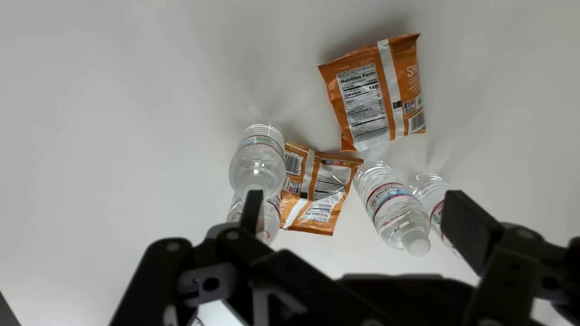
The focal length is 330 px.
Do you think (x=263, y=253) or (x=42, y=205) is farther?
(x=42, y=205)

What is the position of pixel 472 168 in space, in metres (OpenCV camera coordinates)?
(0.294, 0.005, 0.543)

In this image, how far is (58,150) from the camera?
1.643ft

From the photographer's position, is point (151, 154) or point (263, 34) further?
point (151, 154)

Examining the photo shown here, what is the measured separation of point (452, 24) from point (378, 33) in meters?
0.10

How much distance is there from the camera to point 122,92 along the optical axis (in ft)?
1.56

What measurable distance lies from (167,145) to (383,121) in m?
0.32

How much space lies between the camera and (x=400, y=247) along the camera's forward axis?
14.73 inches

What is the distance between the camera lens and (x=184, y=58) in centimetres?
46.2

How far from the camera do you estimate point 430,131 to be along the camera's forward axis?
51.6 cm

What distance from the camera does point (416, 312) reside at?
8.3 cm

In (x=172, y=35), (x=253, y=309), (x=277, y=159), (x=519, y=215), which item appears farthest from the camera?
(x=519, y=215)

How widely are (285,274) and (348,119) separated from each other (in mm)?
413

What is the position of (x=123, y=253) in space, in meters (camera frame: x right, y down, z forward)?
(-0.291, 0.151, 0.572)

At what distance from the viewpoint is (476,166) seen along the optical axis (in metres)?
0.54

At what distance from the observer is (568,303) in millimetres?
113

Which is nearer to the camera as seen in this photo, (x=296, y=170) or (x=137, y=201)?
(x=296, y=170)

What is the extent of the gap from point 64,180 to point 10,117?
0.371ft

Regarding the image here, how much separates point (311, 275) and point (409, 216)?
0.31 meters

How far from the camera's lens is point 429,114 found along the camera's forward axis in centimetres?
50.7

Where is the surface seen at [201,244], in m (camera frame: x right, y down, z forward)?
(-0.032, 0.028, 0.117)

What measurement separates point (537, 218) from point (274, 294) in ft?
2.16

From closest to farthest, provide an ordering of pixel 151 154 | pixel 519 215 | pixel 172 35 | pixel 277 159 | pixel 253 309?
pixel 253 309, pixel 277 159, pixel 172 35, pixel 151 154, pixel 519 215
